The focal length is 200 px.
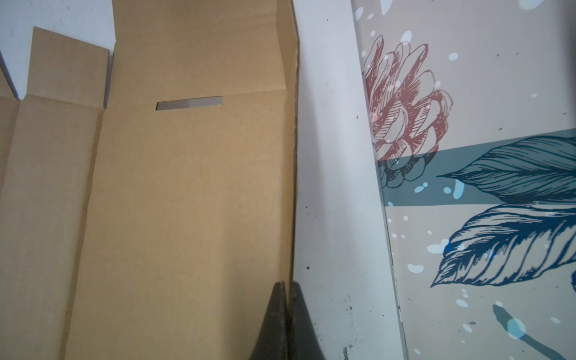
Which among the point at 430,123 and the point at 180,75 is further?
the point at 430,123

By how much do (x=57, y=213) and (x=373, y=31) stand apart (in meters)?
0.502

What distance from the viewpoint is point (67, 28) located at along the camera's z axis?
6.55 inches

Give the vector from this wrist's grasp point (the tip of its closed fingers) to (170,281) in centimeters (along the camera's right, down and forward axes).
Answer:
(-7.1, 1.0, 3.1)

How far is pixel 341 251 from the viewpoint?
315 mm

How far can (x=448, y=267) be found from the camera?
346mm

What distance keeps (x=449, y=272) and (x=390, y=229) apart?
109mm

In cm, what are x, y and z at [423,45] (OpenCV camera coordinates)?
(22.3, -20.2, 33.2)

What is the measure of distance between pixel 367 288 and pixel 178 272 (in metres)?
0.318

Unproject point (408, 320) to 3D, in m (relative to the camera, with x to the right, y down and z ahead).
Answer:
(0.245, 0.271, 0.408)

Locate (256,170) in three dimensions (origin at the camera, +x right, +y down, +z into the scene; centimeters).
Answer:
(-2.0, -0.4, 13.1)

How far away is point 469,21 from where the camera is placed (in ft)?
0.938

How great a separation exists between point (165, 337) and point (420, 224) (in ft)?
1.326

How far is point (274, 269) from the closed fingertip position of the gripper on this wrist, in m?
0.023

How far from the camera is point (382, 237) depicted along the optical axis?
0.371 metres

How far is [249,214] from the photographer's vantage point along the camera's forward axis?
0.415ft

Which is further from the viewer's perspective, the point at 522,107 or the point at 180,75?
the point at 522,107

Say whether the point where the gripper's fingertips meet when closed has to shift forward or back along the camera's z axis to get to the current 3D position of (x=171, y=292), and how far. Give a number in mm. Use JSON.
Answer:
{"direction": "forward", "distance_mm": 30}

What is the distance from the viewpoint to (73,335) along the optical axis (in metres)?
0.126

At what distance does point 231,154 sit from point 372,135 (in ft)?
1.165

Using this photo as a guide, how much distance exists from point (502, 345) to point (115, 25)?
606 mm

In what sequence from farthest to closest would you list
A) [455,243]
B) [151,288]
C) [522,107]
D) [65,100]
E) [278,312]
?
[455,243], [522,107], [65,100], [151,288], [278,312]

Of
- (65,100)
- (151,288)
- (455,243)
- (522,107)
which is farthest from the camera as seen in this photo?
(455,243)

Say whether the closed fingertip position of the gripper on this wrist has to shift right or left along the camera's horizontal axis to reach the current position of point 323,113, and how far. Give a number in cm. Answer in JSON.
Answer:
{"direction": "right", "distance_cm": 5.8}

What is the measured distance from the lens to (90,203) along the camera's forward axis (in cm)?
14.2

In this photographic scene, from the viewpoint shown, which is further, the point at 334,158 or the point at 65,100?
the point at 334,158

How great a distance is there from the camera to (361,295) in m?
0.331
